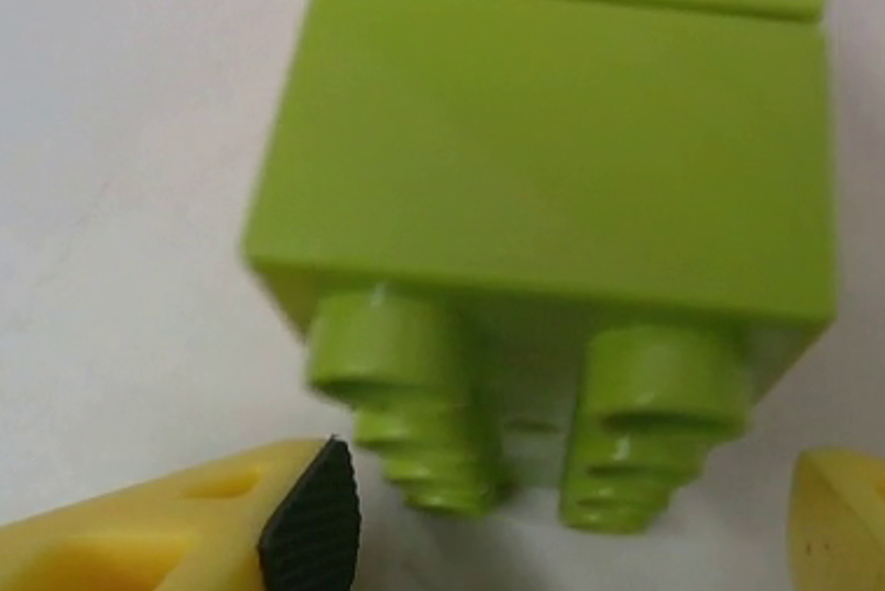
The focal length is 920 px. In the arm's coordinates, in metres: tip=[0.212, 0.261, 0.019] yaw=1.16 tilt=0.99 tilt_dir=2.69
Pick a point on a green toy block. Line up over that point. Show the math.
Green toy block: pixel (566, 92)
Spot straight below the gripper: (585, 489)
Gap right in the picture: about -0.004 m
Gap up in the picture: about 0.015 m
Picture right, in the arm's axes = (cos(yaw), sin(yaw)) = (cos(1.16), sin(1.16)) = (0.399, 0.917)
Picture up, in the arm's axes = (-sin(yaw), cos(yaw)) = (-0.917, 0.399)
Move = gap right * picture right + gap up * picture up = -0.004 * (0.399, 0.917) + 0.015 * (-0.917, 0.399) = (-0.015, 0.002) m
Goal = tip + move = (0.212, 0.261) + (-0.015, 0.002) = (0.197, 0.263) m
Length of the move = sqrt((-0.015)^2 + 0.002^2) = 0.015 m
Lined up to begin with (within 0.02 m)? 0.015 < 0.02, so yes
